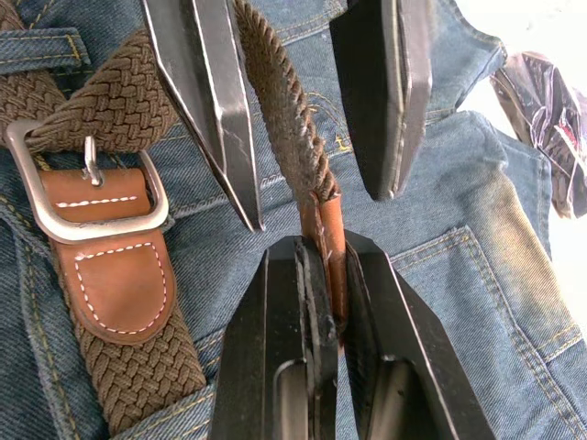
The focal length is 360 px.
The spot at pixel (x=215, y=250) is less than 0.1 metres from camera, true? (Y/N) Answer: N.
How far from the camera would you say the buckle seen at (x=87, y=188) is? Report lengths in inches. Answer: 4.5 inches.
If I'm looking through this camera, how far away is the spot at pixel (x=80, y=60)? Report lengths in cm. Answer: 14.2 centimetres.
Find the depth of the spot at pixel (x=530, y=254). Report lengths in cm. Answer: 24.6 centimetres.
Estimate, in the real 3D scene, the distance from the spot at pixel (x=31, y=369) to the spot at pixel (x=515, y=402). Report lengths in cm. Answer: 25.2 centimetres.
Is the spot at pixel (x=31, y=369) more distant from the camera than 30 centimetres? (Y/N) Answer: N.
